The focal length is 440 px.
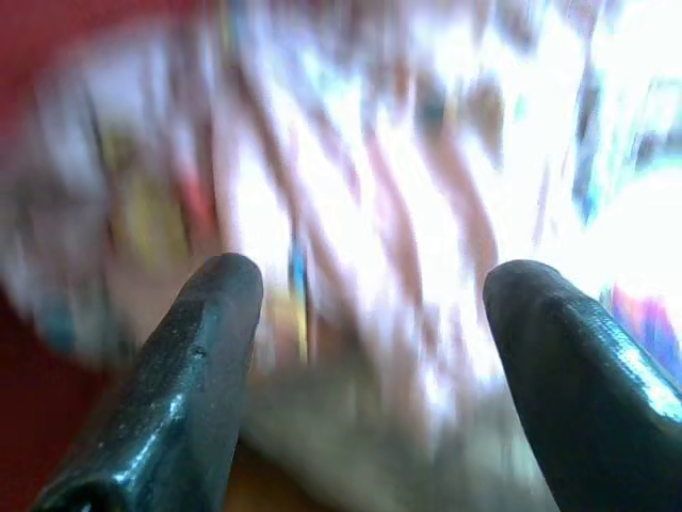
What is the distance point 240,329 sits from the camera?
0.273ft

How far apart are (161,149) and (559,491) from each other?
33.2cm

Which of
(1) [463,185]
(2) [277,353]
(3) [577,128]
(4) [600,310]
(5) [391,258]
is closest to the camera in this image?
(4) [600,310]

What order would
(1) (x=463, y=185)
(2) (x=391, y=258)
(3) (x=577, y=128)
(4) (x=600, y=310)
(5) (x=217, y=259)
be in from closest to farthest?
(4) (x=600, y=310)
(5) (x=217, y=259)
(2) (x=391, y=258)
(1) (x=463, y=185)
(3) (x=577, y=128)

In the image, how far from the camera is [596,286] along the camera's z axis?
0.393 meters

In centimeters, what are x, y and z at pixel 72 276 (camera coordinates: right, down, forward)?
(-21.2, 1.7, 33.8)

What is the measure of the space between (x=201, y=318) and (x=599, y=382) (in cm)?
6.2

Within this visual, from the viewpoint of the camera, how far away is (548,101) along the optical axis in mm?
433

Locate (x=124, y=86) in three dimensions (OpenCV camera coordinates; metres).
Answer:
(-0.187, -0.148, 0.369)

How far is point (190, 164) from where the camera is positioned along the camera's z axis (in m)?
0.317

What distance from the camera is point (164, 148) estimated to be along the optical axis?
325mm

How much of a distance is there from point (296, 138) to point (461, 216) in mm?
154

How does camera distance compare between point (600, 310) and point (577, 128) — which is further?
point (577, 128)

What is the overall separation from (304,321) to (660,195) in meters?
0.452

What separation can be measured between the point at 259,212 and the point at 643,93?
47.3 cm

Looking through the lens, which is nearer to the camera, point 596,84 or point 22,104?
point 22,104

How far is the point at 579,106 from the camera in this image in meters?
0.451

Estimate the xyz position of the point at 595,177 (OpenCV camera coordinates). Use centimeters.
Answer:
(26.4, -8.0, 42.7)

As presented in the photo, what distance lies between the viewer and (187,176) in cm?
31.4

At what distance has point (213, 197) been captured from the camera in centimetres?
30.7

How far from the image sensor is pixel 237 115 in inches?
13.04

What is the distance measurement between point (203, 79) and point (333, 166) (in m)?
0.135
